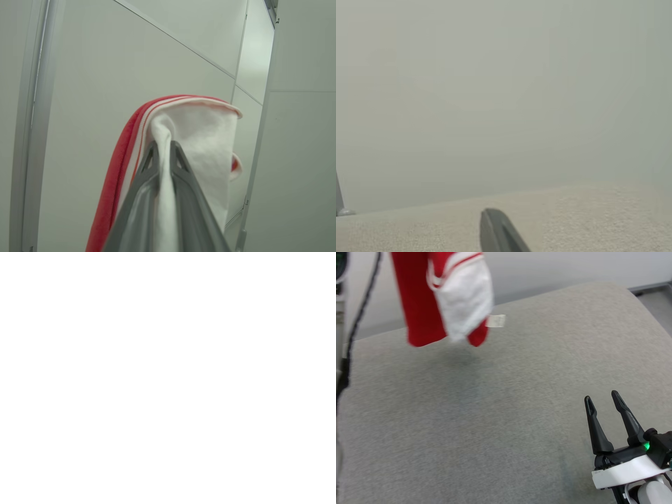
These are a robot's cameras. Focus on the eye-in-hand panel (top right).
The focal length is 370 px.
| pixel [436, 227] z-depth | 40 centimetres. |
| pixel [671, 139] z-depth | 84 centimetres. |
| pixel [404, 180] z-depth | 73 centimetres. |
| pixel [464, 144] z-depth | 74 centimetres. |
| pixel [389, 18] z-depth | 66 centimetres. |
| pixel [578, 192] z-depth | 50 centimetres. |
